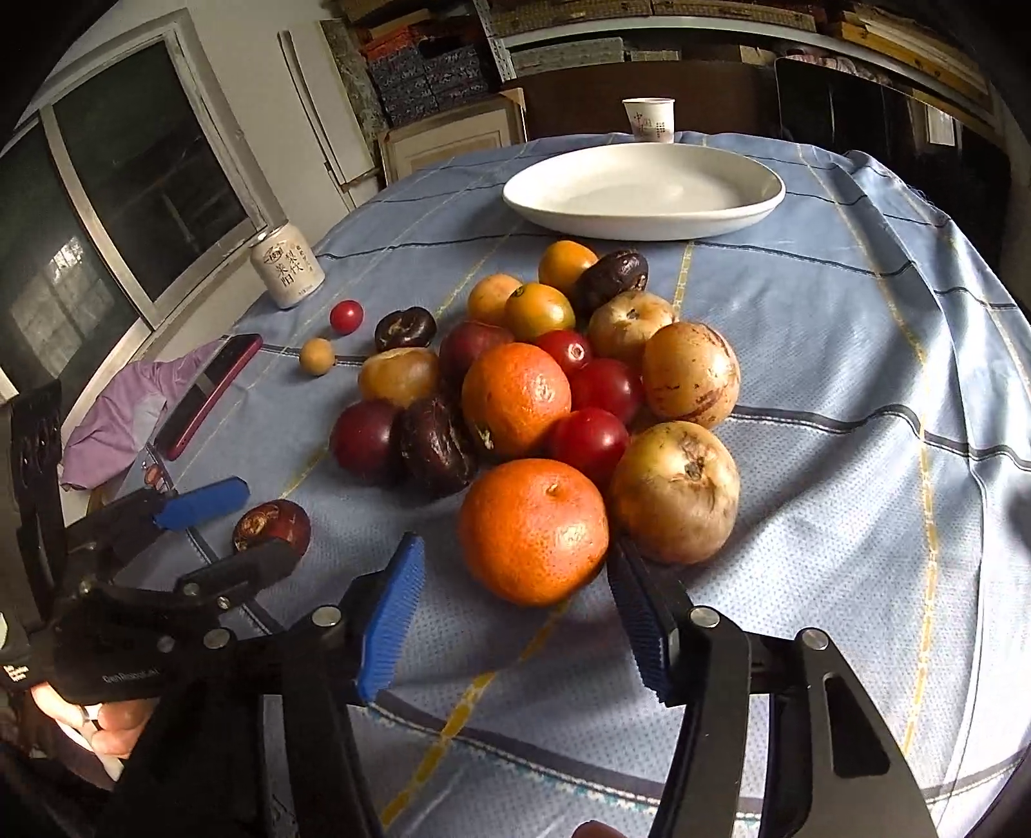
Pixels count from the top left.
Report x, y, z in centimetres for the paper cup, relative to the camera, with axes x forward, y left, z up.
(37.9, -17.4, 42.5)
